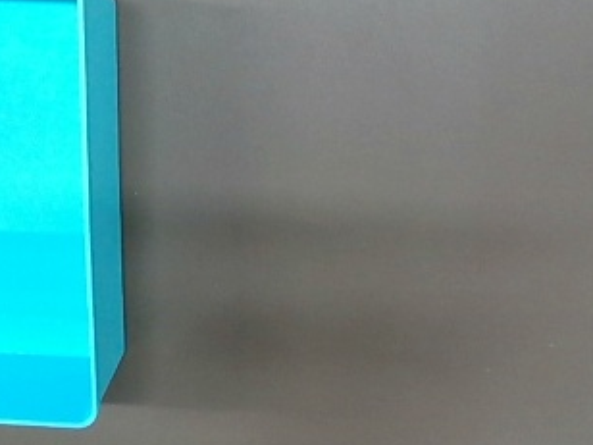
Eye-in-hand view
**Question:** Taking depth into account, what's the distance between the spot at pixel 103,440 and the spot at pixel 518,37?
**Answer:** approx 48.7 centimeters

**Question:** hey which is further back, the spot at pixel 103,440 or the teal bin at 104,212
**Answer:** That's the spot at pixel 103,440.

**Question:** Judging by depth only, is the spot at pixel 387,434 nearer to the viewer than the spot at pixel 85,66?
**Answer:** no

**Question:** Estimate the camera's range to the spot at pixel 518,37.
**Answer:** It's about 56.1 centimeters away.

**Question:** Give me the direct distance from the teal bin at 104,212 to the spot at pixel 85,66.
**Answer:** Just about 11.6 centimeters.

**Question:** How far does the spot at pixel 22,280 lie from the point of view of this shot?
**Answer:** Depth: 63.2 centimeters.

**Question:** What's the distance to the spot at pixel 503,56 from the camera position?
**Answer:** Depth: 56.5 centimeters.

